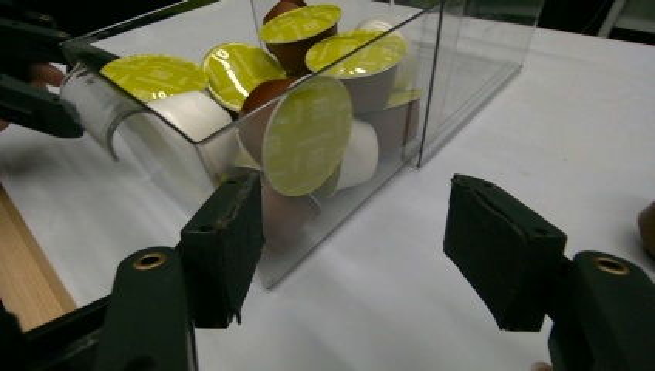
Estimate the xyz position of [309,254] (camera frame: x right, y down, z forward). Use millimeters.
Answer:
(-10, 39, 190)

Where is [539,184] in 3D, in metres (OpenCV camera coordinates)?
(0.138, 0.000, 0.216)

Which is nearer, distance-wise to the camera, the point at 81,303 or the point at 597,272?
the point at 597,272

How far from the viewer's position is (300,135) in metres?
0.132

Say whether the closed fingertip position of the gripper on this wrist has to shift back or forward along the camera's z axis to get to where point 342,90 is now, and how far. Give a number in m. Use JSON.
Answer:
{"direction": "forward", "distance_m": 0.026}

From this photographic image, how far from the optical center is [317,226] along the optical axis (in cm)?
18.0

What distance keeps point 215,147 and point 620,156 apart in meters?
0.268

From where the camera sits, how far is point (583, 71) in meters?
0.316

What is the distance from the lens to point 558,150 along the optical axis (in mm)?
238

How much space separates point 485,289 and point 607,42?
42.0cm

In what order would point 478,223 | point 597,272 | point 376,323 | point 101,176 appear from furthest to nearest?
point 101,176, point 376,323, point 478,223, point 597,272

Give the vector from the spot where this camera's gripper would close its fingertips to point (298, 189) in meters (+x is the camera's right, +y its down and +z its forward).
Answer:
(-0.021, -0.005, 0.036)

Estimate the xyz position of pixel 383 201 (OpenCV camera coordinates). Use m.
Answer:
(0.036, 0.010, 0.214)

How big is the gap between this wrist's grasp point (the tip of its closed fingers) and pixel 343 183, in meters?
0.066

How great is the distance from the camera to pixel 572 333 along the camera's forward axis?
63 mm

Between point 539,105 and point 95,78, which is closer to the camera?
point 95,78

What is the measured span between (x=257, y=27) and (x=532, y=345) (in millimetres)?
263

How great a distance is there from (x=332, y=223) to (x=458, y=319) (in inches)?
3.14

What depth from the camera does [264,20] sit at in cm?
24.4

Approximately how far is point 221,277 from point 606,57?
42.6 centimetres

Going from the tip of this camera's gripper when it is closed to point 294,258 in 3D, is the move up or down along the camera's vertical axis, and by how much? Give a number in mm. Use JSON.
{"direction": "down", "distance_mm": 33}

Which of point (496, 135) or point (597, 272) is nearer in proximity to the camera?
point (597, 272)

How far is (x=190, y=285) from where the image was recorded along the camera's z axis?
0.071 meters

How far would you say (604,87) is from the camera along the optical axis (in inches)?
11.54

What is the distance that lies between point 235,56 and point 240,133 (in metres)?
0.119

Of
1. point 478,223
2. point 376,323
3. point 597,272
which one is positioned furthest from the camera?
point 376,323

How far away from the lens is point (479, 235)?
3.25 inches
